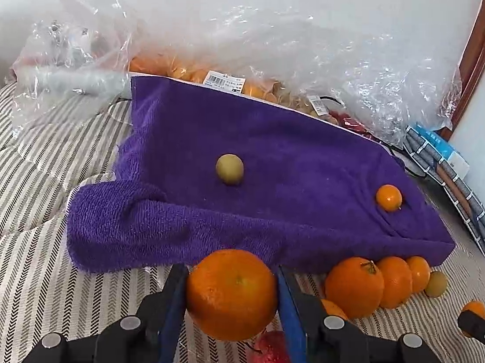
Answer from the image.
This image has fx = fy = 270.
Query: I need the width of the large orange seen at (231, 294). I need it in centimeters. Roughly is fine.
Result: 4
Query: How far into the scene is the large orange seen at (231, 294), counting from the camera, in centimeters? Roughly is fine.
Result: 10
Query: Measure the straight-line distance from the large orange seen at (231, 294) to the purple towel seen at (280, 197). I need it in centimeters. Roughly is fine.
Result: 15
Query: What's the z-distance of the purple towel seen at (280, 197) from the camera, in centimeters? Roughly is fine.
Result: 24
